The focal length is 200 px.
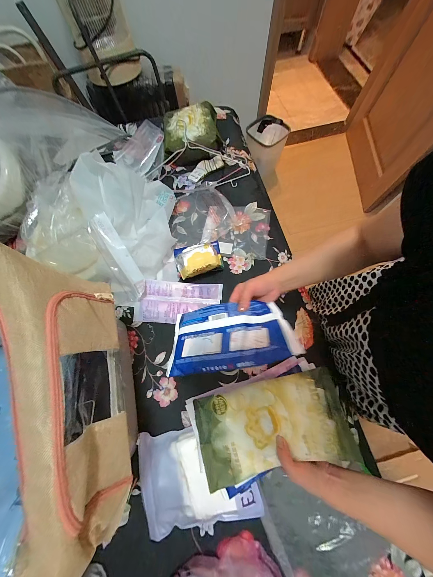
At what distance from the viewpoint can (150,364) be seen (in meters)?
0.589

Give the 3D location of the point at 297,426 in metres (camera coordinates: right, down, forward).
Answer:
(0.135, 0.228, 0.327)

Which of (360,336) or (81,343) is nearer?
(81,343)

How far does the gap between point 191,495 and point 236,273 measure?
22.72 inches

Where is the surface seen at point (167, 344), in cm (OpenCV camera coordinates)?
(-15.1, 17.2, 60.2)

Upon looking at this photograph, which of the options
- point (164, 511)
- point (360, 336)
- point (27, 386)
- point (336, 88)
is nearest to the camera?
point (27, 386)

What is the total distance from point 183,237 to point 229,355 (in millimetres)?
504

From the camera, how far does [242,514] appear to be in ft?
1.456

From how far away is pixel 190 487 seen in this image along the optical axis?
0.451 meters

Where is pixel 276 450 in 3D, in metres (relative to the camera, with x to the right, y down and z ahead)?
(0.102, 0.277, 0.336)

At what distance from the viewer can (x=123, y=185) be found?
1.800 feet

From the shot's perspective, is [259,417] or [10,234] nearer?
[259,417]

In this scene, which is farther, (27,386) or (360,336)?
(360,336)

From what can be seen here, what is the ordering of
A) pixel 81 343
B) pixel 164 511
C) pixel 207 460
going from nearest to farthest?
pixel 81 343, pixel 207 460, pixel 164 511

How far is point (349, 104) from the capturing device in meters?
1.909

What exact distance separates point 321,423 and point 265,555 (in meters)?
0.395

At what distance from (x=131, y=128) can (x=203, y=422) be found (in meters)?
1.159

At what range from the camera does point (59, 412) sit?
0.719 feet

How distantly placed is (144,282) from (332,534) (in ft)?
2.494

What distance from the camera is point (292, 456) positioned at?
0.331m

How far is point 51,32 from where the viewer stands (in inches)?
27.88

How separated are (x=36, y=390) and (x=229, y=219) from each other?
2.182 feet

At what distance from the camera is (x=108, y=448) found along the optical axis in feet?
0.921
